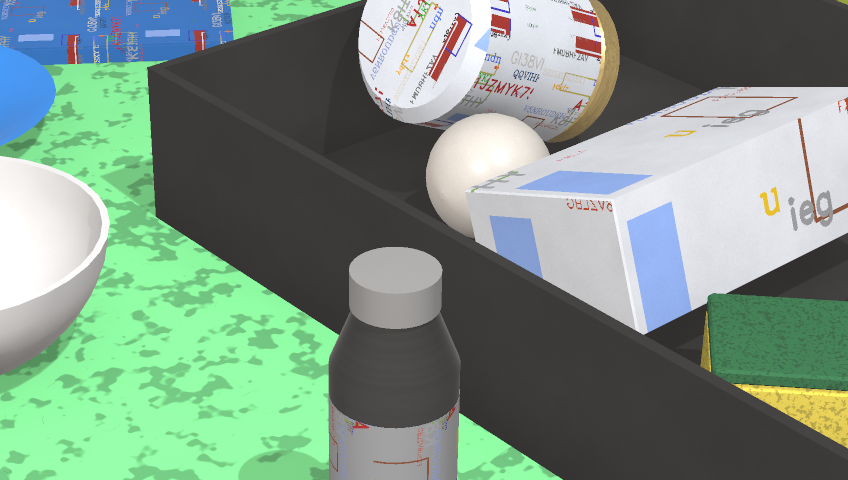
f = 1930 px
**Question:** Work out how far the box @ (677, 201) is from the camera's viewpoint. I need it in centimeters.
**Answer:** ~75.2 centimetres.

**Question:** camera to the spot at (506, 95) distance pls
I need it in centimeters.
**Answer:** ~86.3 centimetres.

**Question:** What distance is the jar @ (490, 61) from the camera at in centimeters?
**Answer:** ~84.4 centimetres.

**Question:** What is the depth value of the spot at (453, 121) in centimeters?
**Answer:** ~86.6 centimetres.

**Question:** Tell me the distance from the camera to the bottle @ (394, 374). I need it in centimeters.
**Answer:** ~61.8 centimetres.

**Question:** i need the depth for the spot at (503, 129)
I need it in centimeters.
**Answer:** ~84.1 centimetres.

